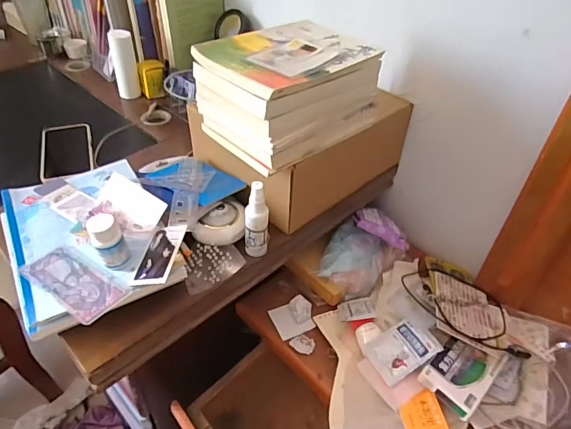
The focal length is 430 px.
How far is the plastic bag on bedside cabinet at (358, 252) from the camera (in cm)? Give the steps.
Edges: (382, 212), (322, 277)
Physical span ~ 15.4 cm
Span in the image = sqrt((382 - 322)**2 + (277 - 212)**2) = 88 px
Depth = focal length * physical span / span in the image = 430 * 15.4 / 88 = 75.2 cm
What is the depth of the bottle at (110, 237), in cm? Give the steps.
Edges: (97, 213), (117, 267)
Physical span ~ 6.7 cm
Span in the image = sqrt((117 - 97)**2 + (267 - 213)**2) = 58 px
Depth = focal length * physical span / span in the image = 430 * 6.7 / 58 = 49.7 cm
